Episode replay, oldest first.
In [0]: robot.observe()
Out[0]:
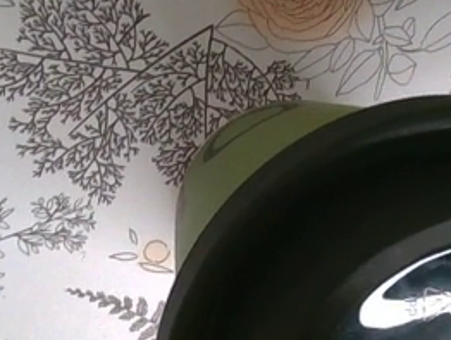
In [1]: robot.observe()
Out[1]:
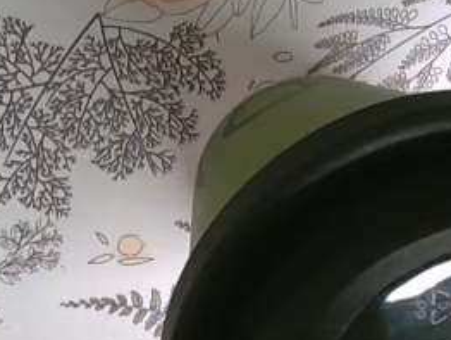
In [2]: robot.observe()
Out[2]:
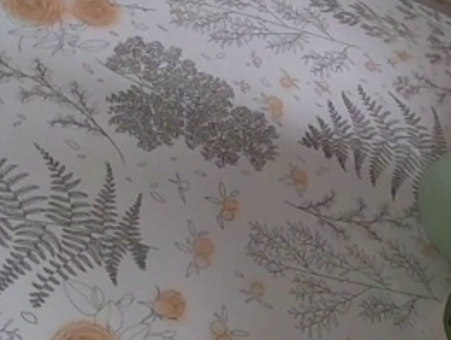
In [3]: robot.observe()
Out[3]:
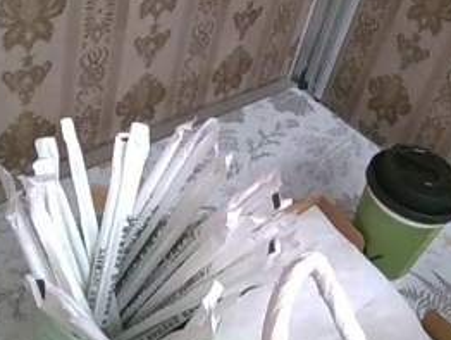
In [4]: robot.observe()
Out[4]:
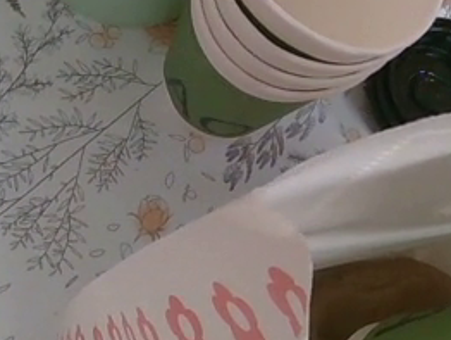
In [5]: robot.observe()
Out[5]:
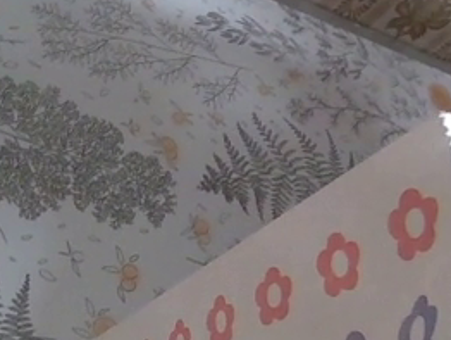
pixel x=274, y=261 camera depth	0.168 m.
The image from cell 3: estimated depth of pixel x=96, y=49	0.633 m.
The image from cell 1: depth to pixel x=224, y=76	0.193 m.
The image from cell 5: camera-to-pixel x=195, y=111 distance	0.475 m.
